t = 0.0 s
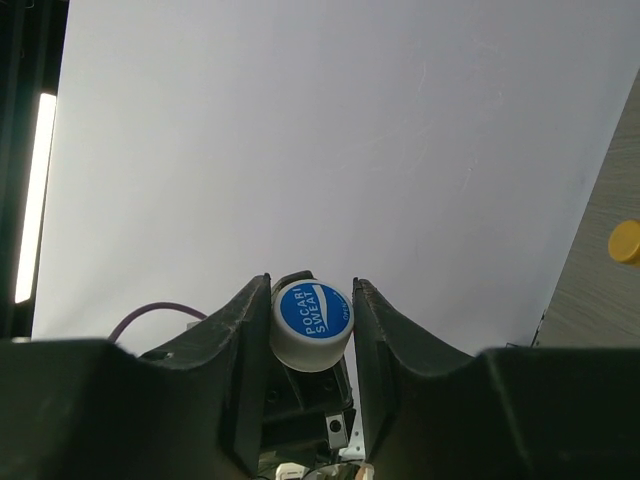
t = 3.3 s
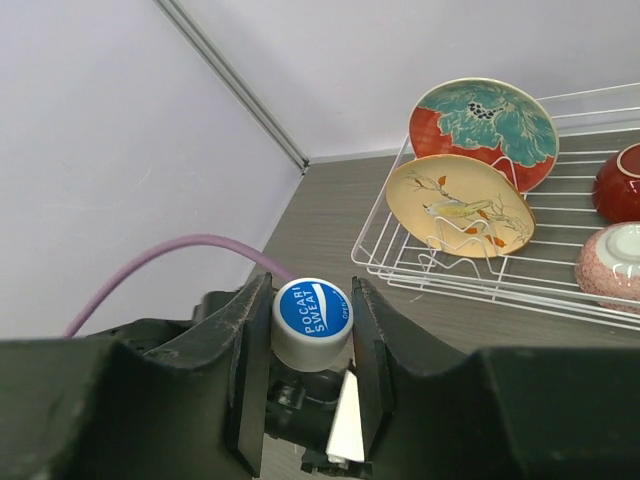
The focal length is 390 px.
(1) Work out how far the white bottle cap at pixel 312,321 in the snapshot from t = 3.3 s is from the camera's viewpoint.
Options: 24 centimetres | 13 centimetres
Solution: 13 centimetres
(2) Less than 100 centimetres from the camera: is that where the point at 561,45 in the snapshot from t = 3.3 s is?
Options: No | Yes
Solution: Yes
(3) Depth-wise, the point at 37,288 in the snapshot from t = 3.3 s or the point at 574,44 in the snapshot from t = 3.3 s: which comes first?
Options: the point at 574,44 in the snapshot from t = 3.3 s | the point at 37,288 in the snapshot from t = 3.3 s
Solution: the point at 574,44 in the snapshot from t = 3.3 s
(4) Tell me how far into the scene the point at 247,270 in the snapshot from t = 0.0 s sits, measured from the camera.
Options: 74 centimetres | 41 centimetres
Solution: 74 centimetres
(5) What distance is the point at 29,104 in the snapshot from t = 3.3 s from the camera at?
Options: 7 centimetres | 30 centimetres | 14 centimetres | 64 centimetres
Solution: 64 centimetres
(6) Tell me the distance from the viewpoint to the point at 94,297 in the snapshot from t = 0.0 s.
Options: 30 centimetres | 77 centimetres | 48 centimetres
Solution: 77 centimetres
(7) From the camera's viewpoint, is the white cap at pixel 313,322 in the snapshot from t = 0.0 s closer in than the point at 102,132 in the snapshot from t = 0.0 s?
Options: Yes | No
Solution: Yes
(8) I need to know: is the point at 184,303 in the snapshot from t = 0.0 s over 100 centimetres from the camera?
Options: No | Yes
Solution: No
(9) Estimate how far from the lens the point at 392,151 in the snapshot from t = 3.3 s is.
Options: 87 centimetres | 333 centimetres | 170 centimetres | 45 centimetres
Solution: 87 centimetres
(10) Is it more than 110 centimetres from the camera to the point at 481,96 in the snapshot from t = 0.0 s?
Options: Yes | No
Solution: No
